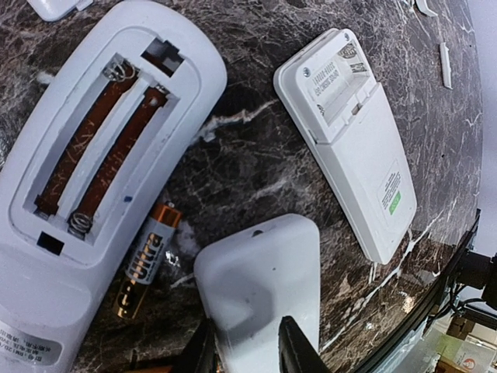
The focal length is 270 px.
gripper lateral delta to the battery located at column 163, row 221	Left 2.7 cm.
